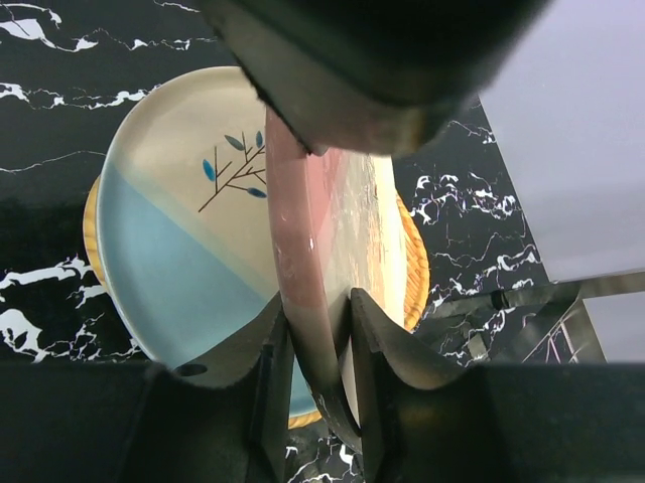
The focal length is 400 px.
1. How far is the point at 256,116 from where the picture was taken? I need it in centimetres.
24.5 cm
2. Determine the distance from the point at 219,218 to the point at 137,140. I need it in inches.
2.2 in
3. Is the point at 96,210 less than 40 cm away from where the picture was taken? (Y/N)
Y
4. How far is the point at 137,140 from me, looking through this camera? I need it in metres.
0.193 m
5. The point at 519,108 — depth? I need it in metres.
0.511 m
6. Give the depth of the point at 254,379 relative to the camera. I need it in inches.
2.7 in
